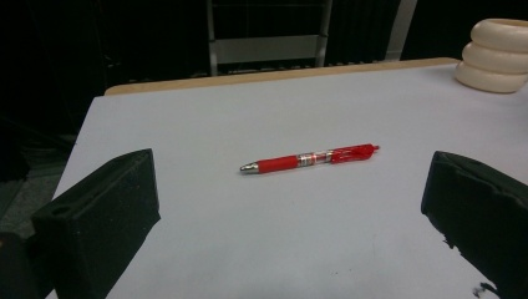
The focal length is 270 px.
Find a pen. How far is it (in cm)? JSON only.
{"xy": [356, 152], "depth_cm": 27.5}
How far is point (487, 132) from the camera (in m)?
0.33
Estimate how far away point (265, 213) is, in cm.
21.6
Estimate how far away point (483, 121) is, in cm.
35.9
